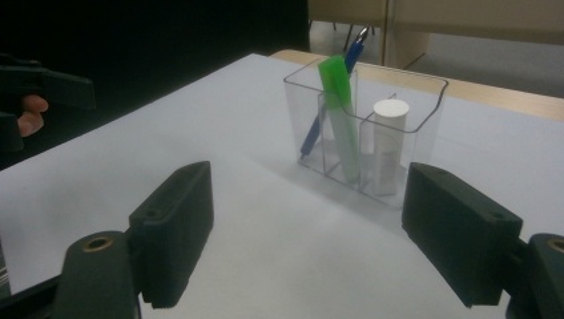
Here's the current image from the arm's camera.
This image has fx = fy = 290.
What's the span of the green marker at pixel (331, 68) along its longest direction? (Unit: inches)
4.6 inches
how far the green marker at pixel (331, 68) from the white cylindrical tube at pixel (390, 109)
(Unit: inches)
2.3 inches
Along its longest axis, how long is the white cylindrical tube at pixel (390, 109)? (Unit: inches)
3.2 inches
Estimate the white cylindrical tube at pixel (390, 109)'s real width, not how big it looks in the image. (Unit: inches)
0.9 inches
